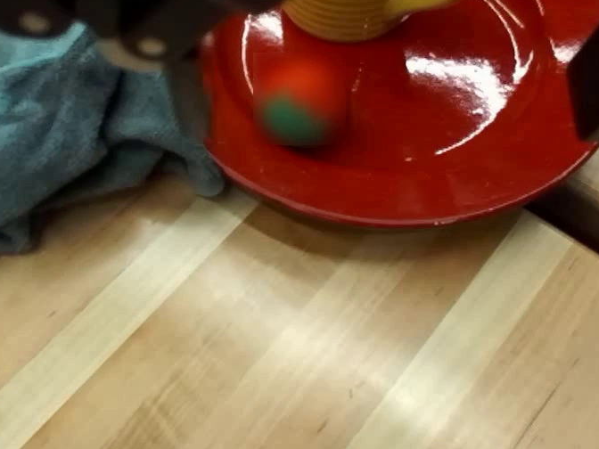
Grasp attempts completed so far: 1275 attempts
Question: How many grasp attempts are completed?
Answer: 1275 grasp attempts have been completed.

Question: is the camera less than 30 in away from the spot at (302,99)
(Y/N)
Answer: Y

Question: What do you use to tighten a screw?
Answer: A screwdriver

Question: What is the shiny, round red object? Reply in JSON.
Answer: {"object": "plate"}

Question: please estimate depth for the surface at (549,158)
Answer in inches. Just the number.
Answer: 12.4

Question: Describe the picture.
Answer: A blurry red and green ball-like object and part of a ridged yellow item are over a shiny red plate on a striped wooden surface, with a blue-grey cloth to the left.

Question: How much distance separates the camera from the surface at (205,195)? Answer in inches. Just the number.
Answer: 13.0

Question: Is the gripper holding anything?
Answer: Nothing that can be seen

Question: Distance between the spot at (302,99) and the surface at (205,195) please
Answer in inches. Just the number.
Answer: 2.7

